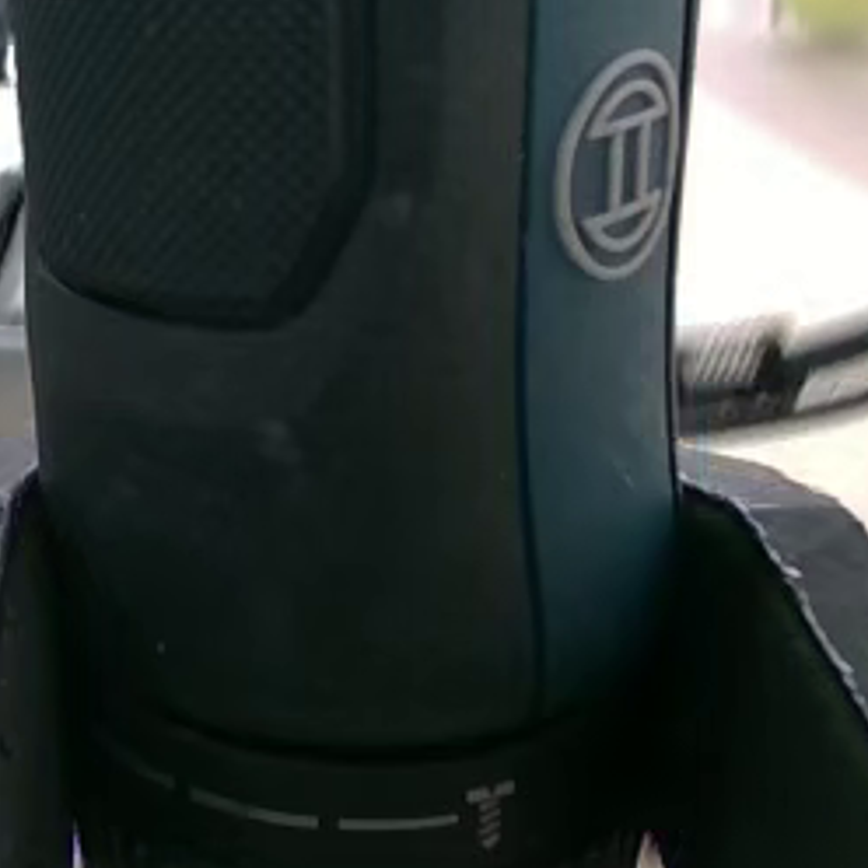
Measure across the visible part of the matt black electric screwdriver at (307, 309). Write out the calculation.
Real size ≈ 3.4 cm
Edge pixels: (29, 309), (670, 309)
Apparent size = 670 - 29 = 641 px
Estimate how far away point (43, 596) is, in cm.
7.9
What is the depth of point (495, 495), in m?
0.07
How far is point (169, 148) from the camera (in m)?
0.07
